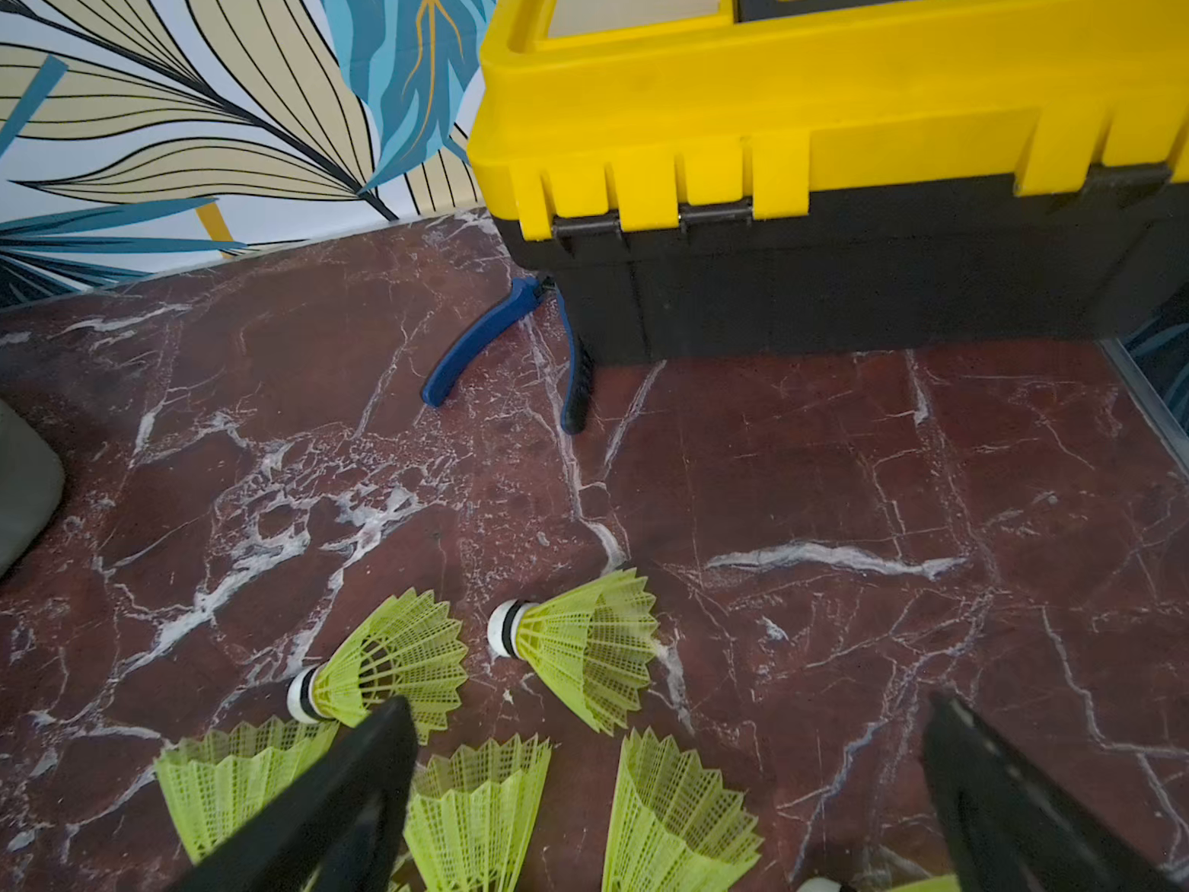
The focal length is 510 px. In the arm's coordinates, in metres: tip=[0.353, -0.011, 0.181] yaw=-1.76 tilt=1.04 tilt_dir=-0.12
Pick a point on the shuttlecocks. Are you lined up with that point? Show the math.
Shuttlecocks: at (581, 651)
Where the gripper would land if lowered straight down: (712, 759)
Offset right in the picture ≈ -0.049 m
Offset up in the picture ≈ 0.032 m
Picture right, in the arm's axes = (cos(yaw), sin(yaw)) = (cos(-1.76), sin(-1.76)) = (-0.188, -0.982)
Picture up, in the arm's axes = (-sin(yaw), cos(yaw)) = (0.982, -0.188)
Move = offset right * picture right + offset up * picture up = -0.049 * (-0.188, -0.982) + 0.032 * (0.982, -0.188) = (0.041, 0.042) m
Target = tip + move = (0.353, -0.011) + (0.041, 0.042) = (0.394, 0.031) m
Length of the move = sqrt(0.041^2 + 0.042^2) = 0.059 m
Lined up (within 0.02 m)? 0.059 >= 0.02, so no
